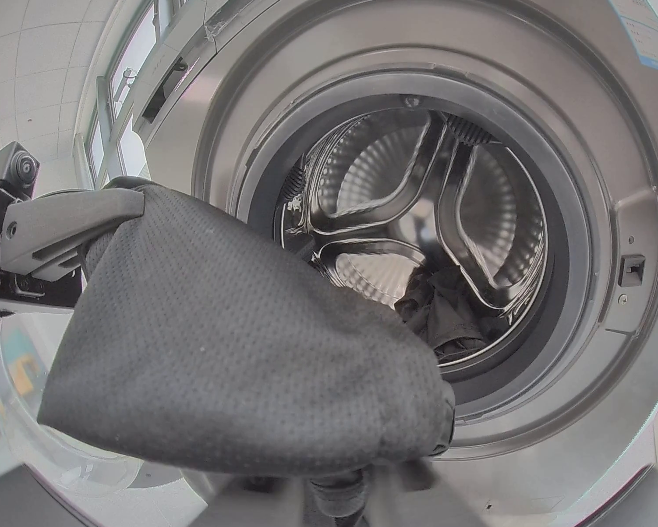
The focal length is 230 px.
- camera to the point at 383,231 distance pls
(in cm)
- about 45.1 centimetres
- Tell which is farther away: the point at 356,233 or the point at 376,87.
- the point at 356,233
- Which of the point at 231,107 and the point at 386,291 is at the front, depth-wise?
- the point at 231,107
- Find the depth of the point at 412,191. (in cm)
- about 39.6 centimetres
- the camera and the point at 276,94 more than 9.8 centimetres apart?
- yes
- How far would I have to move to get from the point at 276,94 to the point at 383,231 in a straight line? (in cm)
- about 33.3 centimetres
